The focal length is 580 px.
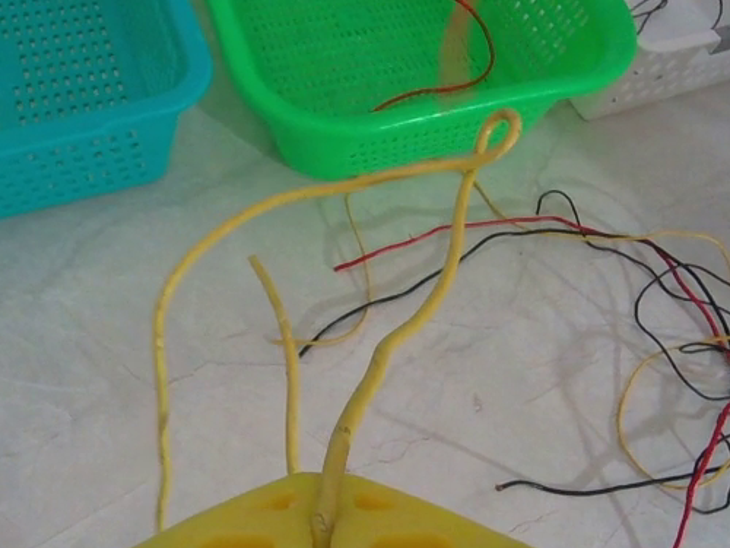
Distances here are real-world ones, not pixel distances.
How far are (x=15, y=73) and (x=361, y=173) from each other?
0.268 metres

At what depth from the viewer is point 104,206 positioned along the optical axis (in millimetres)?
372

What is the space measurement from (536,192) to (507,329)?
0.116 meters

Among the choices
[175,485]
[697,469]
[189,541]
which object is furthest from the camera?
[697,469]

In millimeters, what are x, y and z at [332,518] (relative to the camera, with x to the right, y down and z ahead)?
(-4, 32, 73)

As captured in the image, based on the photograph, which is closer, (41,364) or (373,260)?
(41,364)

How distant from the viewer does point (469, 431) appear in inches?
13.49

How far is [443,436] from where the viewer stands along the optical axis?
1.111 ft

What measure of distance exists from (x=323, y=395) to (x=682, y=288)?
0.259m

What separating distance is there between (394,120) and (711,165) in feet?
0.989

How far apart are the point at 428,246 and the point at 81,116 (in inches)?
9.00

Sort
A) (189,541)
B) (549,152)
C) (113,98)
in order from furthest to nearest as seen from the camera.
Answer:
(549,152) > (113,98) > (189,541)

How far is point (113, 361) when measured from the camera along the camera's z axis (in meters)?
0.327

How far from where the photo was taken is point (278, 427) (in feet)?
1.067

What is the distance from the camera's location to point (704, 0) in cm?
55.5

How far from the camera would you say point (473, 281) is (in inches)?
15.38

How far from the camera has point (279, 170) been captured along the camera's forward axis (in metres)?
0.407

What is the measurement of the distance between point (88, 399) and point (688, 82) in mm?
500

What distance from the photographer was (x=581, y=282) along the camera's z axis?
1.324 ft

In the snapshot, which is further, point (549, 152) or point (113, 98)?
point (549, 152)

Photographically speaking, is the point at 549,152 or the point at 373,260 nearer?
the point at 373,260

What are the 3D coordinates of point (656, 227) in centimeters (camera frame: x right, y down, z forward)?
(21.2, -3.4, 43.6)

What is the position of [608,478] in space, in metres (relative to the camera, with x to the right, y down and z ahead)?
(0.142, 0.120, 0.343)
